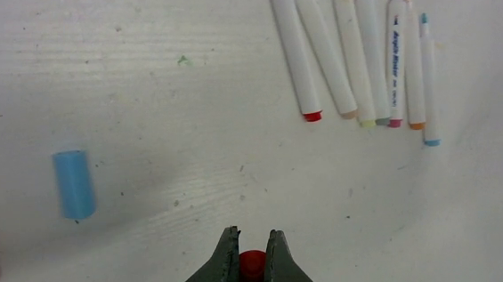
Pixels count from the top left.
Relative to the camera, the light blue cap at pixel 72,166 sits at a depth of 15.9cm.
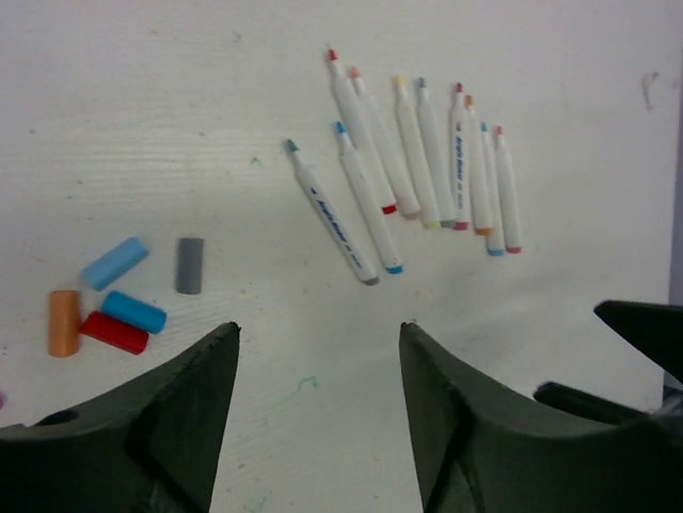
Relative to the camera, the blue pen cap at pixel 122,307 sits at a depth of 20.5cm.
